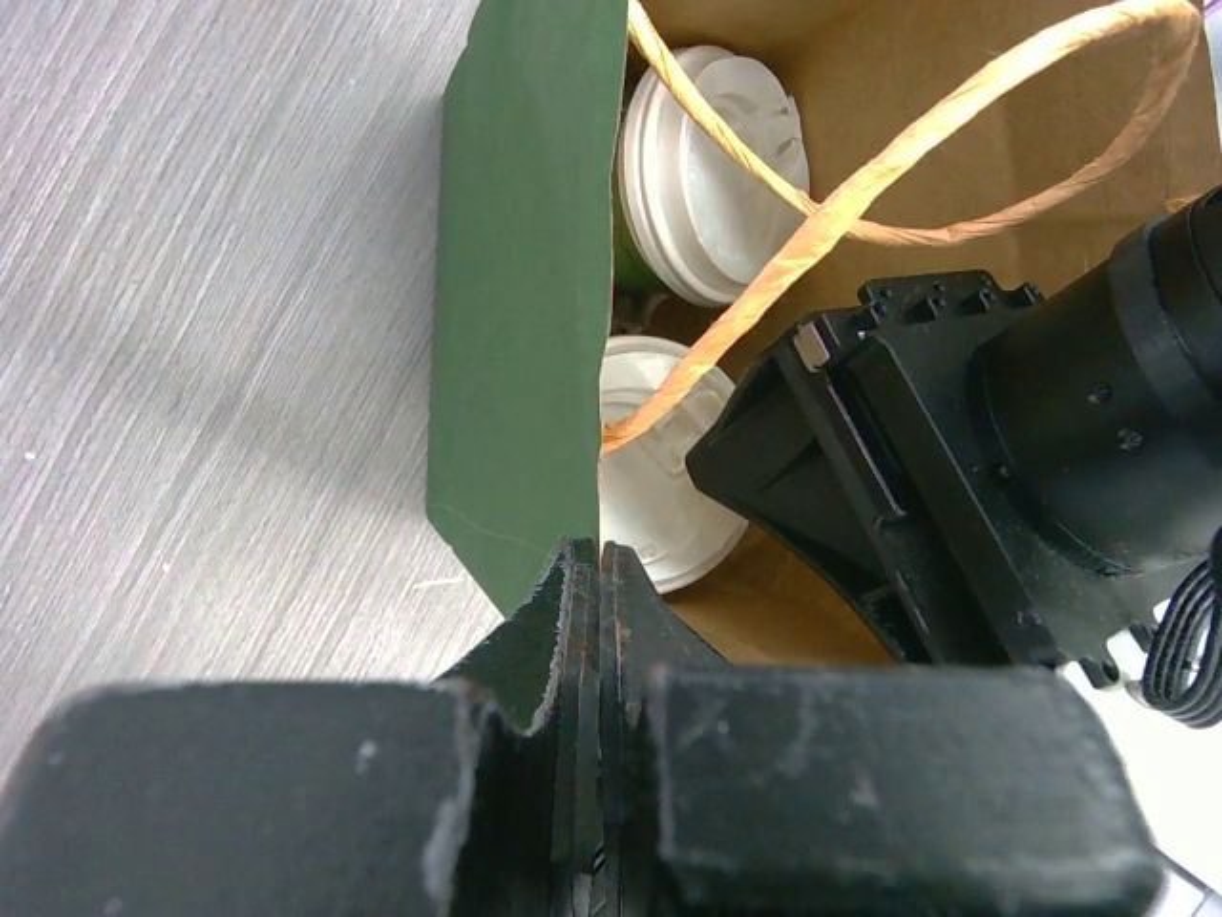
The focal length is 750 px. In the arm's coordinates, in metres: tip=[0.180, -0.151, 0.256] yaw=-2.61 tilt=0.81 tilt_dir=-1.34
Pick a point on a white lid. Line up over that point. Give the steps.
White lid: at (655, 514)
Going straight down, the gripper lands at: (535, 507)
Offset right in the picture ≈ 0.050 m
Offset up in the picture ≈ -0.012 m
Picture right, in the arm's axes = (cos(yaw), sin(yaw)) = (cos(-2.61), sin(-2.61)) = (-0.862, -0.507)
Picture up, in the arm's axes = (-sin(yaw), cos(yaw)) = (0.507, -0.862)
Move = offset right × picture right + offset up × picture up = 0.050 × (-0.862, -0.507) + (-0.012) × (0.507, -0.862) = (-0.049, -0.015) m
Target = tip + move = (0.180, -0.151) + (-0.049, -0.015) = (0.131, -0.166) m
Distance to move = √((-0.049)² + (-0.015)²) = 0.051 m
Lined up to begin with (within 0.02 m)? 0.051 ≥ 0.02, so no
